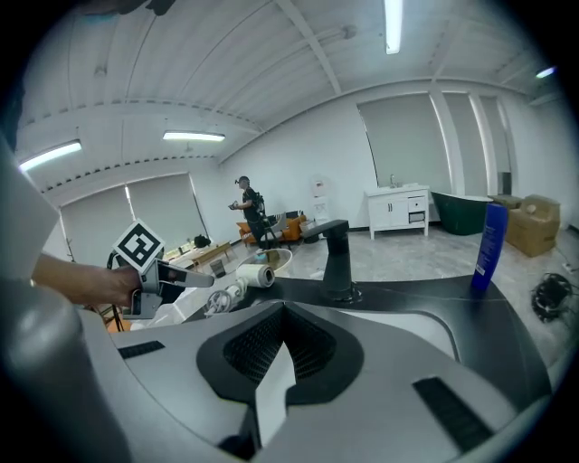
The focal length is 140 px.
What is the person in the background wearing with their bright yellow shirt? The shirt is dark, not yellow
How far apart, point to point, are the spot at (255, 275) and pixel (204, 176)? 4.22 m
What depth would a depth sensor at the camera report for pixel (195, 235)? 3.45 m
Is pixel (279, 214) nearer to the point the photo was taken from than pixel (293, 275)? nope
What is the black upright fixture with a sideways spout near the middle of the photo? A faucet
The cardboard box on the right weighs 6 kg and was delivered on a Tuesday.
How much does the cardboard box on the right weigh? The cardboard box weighs 6 kg.
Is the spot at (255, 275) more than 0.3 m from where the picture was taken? yep
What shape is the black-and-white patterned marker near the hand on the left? Square
